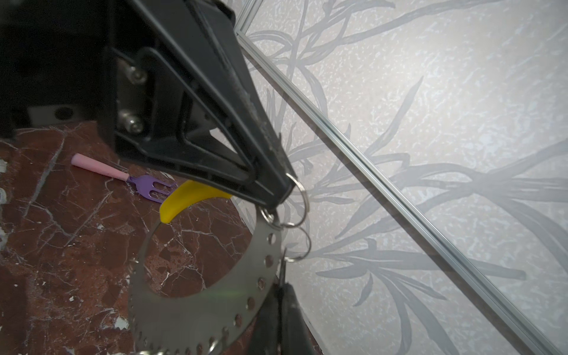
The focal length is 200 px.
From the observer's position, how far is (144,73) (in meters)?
0.073

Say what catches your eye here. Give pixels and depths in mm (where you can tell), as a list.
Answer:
- keyring (308, 204)
- pink-and-purple fork (123, 177): 476 mm
- yellow sleeve (187, 197)

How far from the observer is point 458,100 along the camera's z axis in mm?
412

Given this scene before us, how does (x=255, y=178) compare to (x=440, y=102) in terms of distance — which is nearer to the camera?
(x=255, y=178)

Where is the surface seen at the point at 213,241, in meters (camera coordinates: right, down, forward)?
(-0.169, 0.156, 0.533)

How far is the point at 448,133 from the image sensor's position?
421 mm

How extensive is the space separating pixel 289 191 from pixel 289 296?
0.040 metres

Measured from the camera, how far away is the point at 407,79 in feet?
1.509

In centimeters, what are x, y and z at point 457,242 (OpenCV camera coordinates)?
(37.4, 12.2, 41.2)

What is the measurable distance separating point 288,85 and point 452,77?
38.0 centimetres

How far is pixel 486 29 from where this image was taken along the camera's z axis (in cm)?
38.9

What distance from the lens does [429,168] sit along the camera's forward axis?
43.7cm

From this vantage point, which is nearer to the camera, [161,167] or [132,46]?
[132,46]

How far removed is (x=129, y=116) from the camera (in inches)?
3.25

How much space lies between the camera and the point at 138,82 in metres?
0.074

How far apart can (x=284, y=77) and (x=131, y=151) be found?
0.577m

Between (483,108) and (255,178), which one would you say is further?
(483,108)

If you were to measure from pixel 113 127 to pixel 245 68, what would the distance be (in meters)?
0.060
